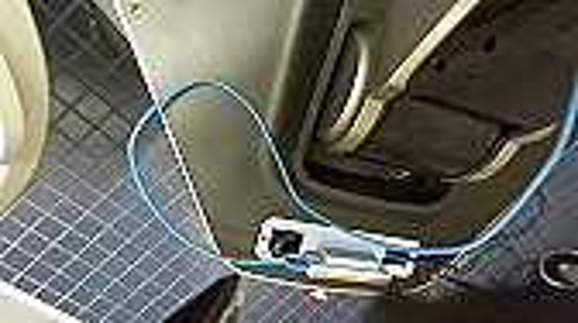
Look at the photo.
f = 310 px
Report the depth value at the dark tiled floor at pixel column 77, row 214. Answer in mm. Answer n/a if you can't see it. 636 mm
